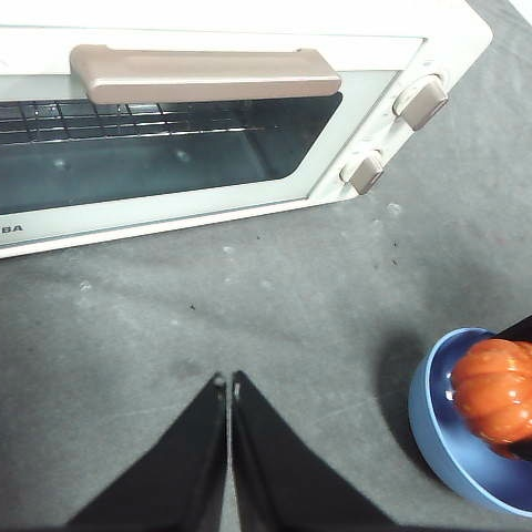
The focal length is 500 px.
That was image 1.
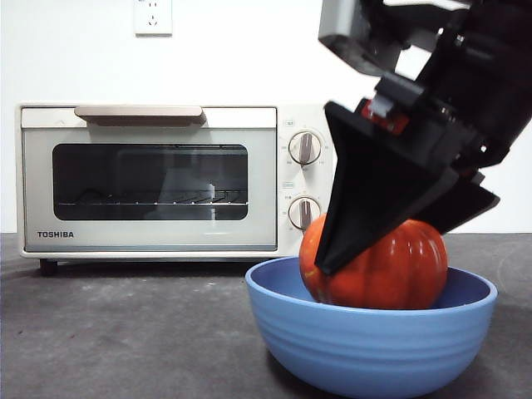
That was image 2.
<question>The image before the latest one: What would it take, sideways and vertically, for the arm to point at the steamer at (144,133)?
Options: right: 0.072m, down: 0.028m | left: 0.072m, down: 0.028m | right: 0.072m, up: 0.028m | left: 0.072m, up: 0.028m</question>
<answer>left: 0.072m, up: 0.028m</answer>
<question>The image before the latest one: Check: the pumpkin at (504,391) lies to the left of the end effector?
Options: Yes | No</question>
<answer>No</answer>
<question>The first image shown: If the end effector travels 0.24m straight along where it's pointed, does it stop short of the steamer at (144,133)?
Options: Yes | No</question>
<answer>Yes</answer>
